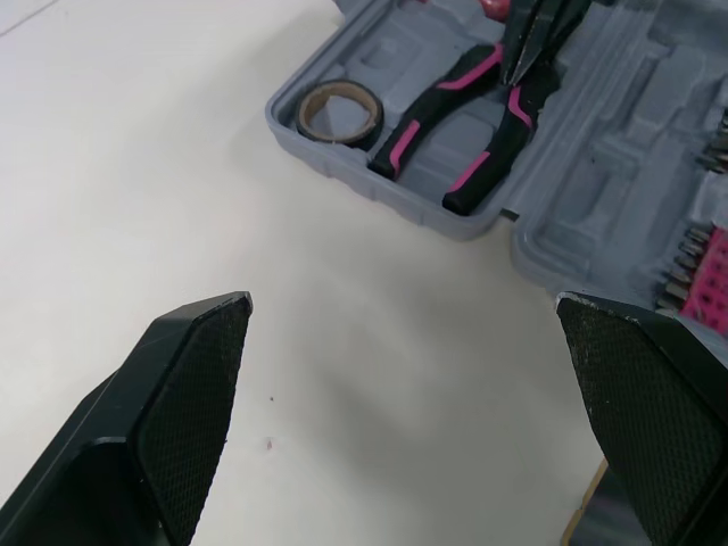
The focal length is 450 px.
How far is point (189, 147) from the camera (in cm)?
22.6
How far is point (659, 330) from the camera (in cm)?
7.1
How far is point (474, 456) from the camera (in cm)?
16.2
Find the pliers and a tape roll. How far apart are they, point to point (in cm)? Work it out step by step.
Pliers: at (473, 76), depth ≈ 22.0 cm
Tape roll: at (362, 139), depth ≈ 21.3 cm
Gap in the image plane ≈ 6.5 cm
Depth gap = 22.0 − 21.3 = 0.7 cm
Straight-line distance = √(gap in the image plane² + depth gap²) = √(6.5² + 0.7²) = 6.5 cm
